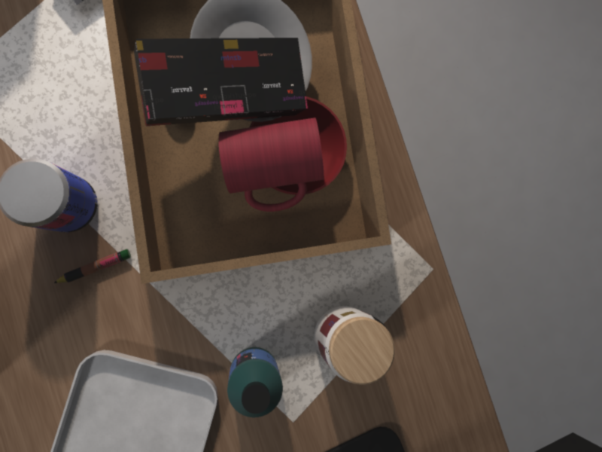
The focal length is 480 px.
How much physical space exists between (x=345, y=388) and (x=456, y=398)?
0.156 m

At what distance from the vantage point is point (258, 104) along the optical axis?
21.86 inches

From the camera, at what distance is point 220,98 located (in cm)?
53.9

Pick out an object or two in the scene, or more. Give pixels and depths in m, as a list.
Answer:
- mug [272, 160]: 0.546 m
- bottle [254, 383]: 0.516 m
- box [219, 79]: 0.538 m
- jar [354, 345]: 0.538 m

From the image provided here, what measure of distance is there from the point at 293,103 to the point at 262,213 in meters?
0.156

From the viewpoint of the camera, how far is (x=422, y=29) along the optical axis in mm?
1549

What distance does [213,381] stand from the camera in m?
0.631

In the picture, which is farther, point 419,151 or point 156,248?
point 419,151

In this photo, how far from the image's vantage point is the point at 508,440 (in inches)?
58.44

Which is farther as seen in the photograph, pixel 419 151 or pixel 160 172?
pixel 419 151

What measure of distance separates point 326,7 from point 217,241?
36.1cm

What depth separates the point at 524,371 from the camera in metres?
1.505

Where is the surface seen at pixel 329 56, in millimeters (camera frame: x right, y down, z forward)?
(39, -237, 677)

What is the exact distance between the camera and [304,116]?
25.75 inches

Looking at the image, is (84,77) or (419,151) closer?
(84,77)

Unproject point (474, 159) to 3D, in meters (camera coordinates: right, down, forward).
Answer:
(0.550, -0.211, 1.537)

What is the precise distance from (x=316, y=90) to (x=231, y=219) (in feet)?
0.700

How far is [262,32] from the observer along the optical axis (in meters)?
0.617
